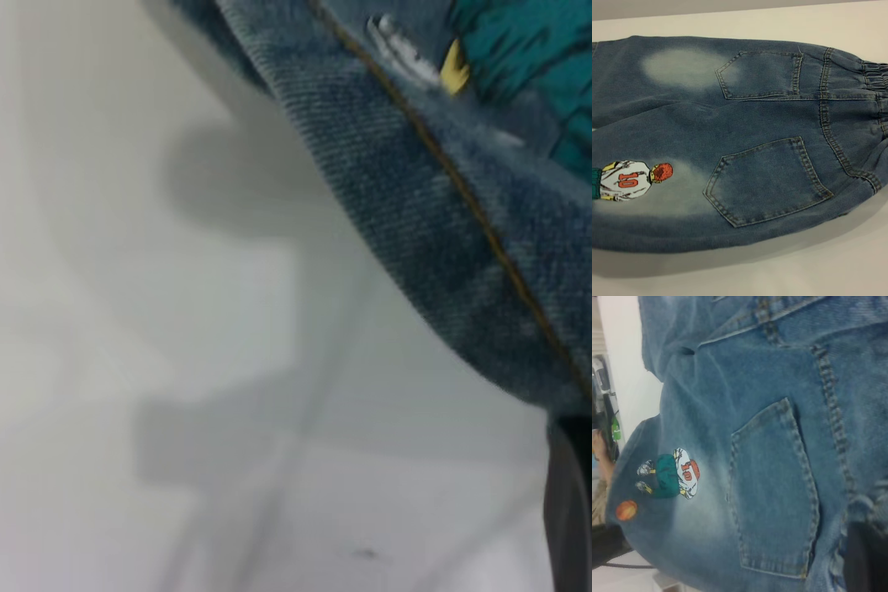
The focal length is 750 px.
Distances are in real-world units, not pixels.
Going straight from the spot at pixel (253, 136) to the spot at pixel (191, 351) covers 2.4 in.
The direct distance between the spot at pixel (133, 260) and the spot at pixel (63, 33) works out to 2.4 in.
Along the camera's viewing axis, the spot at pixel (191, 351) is 8.4 in out.
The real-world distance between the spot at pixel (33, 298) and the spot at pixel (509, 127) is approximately 5.3 in.
